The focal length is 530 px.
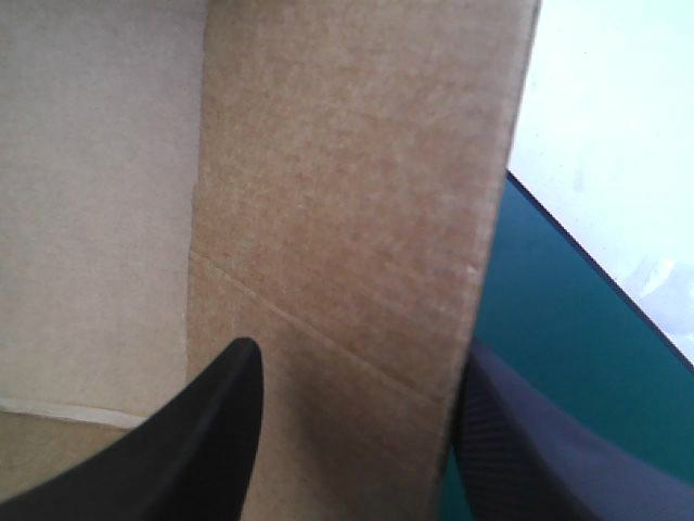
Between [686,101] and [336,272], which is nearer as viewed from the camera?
[336,272]

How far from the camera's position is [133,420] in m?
0.226

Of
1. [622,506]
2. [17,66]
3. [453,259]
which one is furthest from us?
[17,66]

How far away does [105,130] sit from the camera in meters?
0.196

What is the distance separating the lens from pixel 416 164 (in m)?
0.108

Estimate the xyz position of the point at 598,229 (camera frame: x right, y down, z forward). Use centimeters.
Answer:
(11.2, -0.3, 23.9)

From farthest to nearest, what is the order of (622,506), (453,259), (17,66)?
(17,66)
(453,259)
(622,506)

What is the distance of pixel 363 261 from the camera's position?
0.400 feet

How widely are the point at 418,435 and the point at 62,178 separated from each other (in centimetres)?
16.1

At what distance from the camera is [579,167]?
236 mm

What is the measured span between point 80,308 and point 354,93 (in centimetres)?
15.4

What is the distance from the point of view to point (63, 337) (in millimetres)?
217

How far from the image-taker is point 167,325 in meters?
0.216

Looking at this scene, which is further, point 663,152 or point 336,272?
point 663,152

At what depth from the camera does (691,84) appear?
228 millimetres

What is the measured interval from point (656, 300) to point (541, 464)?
0.668 ft

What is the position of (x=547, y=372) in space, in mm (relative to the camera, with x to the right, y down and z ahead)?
(82, 56, 221)

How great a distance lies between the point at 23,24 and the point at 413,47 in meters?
0.155

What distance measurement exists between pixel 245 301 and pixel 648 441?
177 mm

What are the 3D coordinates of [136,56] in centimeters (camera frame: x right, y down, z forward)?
(-7.4, -6.3, 19.0)

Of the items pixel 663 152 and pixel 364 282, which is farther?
pixel 663 152

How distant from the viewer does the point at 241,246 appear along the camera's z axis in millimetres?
170

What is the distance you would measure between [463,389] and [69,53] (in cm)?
17.4
